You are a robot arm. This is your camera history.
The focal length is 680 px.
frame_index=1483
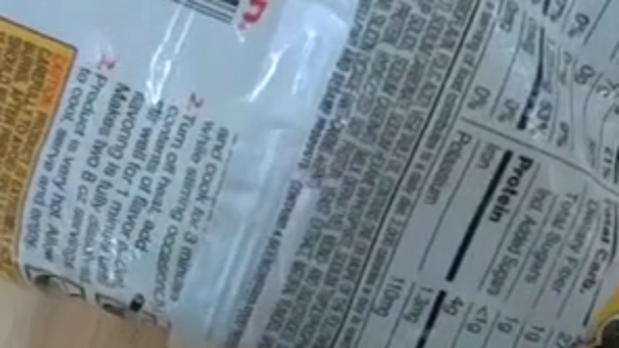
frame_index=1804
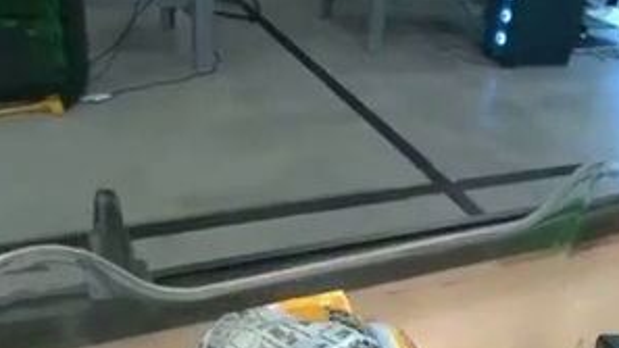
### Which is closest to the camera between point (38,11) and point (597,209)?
Point (597,209)

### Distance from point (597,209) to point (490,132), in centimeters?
260.5 cm

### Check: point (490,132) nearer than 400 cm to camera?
Yes

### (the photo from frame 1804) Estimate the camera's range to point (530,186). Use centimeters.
251.3 cm

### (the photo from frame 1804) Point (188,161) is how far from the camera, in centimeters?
250.1 cm

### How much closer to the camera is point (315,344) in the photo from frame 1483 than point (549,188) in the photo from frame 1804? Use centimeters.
241.9 cm

